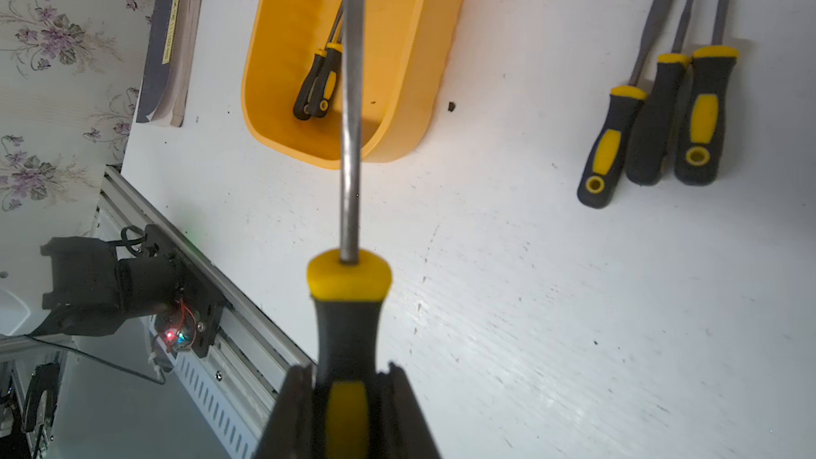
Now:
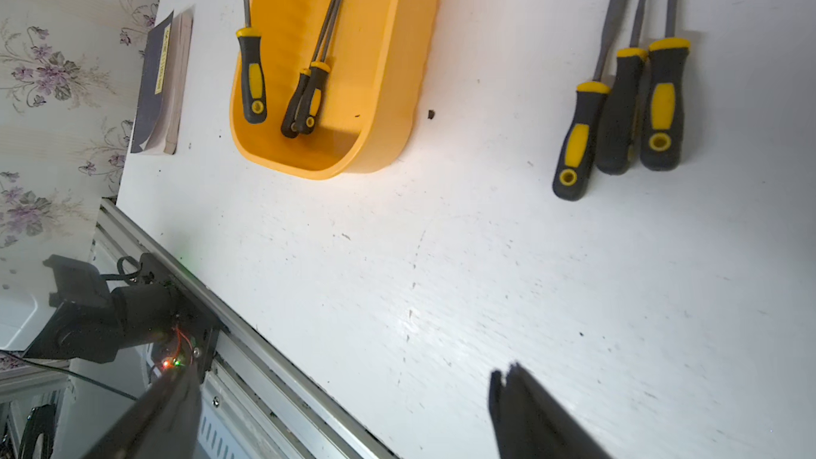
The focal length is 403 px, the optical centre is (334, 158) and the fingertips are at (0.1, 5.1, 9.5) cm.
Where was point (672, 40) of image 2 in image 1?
[719, 48]
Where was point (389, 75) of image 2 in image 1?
[413, 65]
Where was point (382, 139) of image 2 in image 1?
[399, 130]
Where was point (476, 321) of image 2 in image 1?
[487, 320]
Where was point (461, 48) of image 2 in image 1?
[488, 39]
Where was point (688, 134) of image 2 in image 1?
[728, 149]
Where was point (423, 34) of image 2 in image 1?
[449, 22]
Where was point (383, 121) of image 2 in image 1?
[403, 112]
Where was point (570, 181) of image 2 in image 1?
[596, 188]
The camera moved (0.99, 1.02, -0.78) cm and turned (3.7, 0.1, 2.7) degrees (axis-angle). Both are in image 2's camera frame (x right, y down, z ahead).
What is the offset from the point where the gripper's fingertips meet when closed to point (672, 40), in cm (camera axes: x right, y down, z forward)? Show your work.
In image 1: (719, 48)
Lens distortion: small
Corrected for the turn = (719, 48) rotated by (-3.7, -0.1, -2.7) degrees = (706, 58)
Parallax in x = 706 − 672 = 34 px
Pixels from centre = 706 − 334 = 372 px
Depth = (focal length × move right − pixels from centre × move ahead) ÷ parallax = (403 × 0.99 − 372 × (-0.78)) ÷ 34 = (398.97 − (-290.16)) ÷ 34 = 689.13 ÷ 34 = 20.3 cm
Right of the camera ≈ 17.1 cm
Down from the camera ≈ -5.5 cm
From the fingertips = (right, down, depth) − fingertips = (17.1, -5.5, 20.3) − (0.1, 5.1, 9.5) = (17.0, -10.6, 10.8) cm
Between the fingers? no
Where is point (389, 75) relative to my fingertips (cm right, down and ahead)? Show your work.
In image 1: (413, 65)
Lens distortion: small
Corrected for the turn = (413, 65) rotated by (-3.7, -0.1, -2.7) degrees = (407, 89)
Parallax in x = 407 − 389 = 18 px
Pixels from centre = 407 − 334 = 73 px
Depth = (focal length × move right − pixels from centre × move ahead) ÷ parallax = (403 × 0.99 − 73 × (-0.78)) ÷ 18 = (398.97 − (-56.94)) ÷ 18 = 455.91 ÷ 18 = 25.3 cm
Right of the camera ≈ 3.5 cm
Down from the camera ≈ -4.9 cm
From the fingertips = (right, down, depth) − fingertips = (3.5, -4.9, 25.3) − (0.1, 5.1, 9.5) = (3.4, -10.0, 15.8) cm
Between the fingers? no
